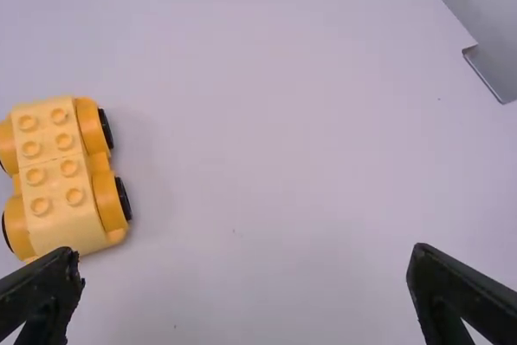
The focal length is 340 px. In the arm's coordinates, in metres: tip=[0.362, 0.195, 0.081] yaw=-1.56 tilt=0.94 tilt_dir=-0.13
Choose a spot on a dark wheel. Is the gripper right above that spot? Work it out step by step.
Dark wheel: pixel (126, 206)
Where the gripper would land: (206, 291)
Error right in the image ≈ -0.049 m
Error up in the image ≈ 0.042 m
Image right, in the arm's axes = (cos(yaw), sin(yaw)) = (cos(-1.56), sin(-1.56)) = (0.011, -1.000)
Image up, in the arm's axes = (-sin(yaw), cos(yaw)) = (1.000, 0.011)
Move = error right × image right + error up × image up = -0.049 × (0.011, -1.000) + 0.042 × (1.000, 0.011) = (0.041, 0.049) m
New position = tip + move = (0.362, 0.195) + (0.041, 0.049) = (0.403, 0.244) m
Length of the move = √(0.041² + 0.049²) = 0.064 m
Lined up (within 0.02 m)? 0.064 ≥ 0.02, so no
